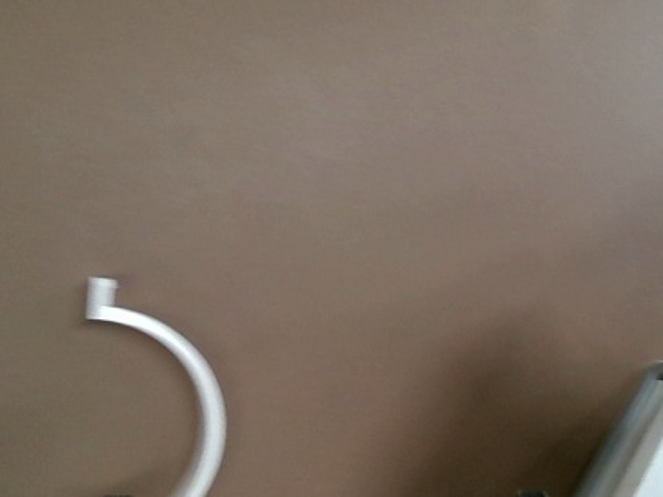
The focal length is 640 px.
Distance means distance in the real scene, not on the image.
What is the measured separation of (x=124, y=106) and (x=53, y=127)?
0.045 m

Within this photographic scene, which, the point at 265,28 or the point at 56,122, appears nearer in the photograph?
the point at 56,122

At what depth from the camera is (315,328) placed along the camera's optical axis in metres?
0.469

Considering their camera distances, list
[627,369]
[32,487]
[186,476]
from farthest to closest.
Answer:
[627,369], [186,476], [32,487]

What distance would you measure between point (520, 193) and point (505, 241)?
4.4 centimetres

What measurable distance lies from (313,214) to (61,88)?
0.184 meters

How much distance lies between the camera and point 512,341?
53.4 cm

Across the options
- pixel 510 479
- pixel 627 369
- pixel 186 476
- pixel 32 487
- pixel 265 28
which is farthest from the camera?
pixel 627 369

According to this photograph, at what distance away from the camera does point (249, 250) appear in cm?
45.3

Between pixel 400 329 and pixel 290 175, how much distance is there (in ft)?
0.479

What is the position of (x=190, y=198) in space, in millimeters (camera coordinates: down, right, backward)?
(-34, -95, -439)

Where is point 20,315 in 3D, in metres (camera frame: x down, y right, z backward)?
(0.041, -0.190, -0.399)

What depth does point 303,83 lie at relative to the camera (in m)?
0.472

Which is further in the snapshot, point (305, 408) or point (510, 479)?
point (510, 479)

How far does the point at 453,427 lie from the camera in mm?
510

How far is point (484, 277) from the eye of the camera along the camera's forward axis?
1.723 feet

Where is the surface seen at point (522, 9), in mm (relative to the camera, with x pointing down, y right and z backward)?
(-207, 166, -548)

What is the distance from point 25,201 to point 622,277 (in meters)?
0.498

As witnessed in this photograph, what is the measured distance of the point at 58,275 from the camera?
40.7 centimetres

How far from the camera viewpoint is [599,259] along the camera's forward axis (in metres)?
0.571

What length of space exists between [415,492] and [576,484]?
0.167 meters

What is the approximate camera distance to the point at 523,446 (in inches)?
21.07

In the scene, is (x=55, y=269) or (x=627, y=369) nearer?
(x=55, y=269)
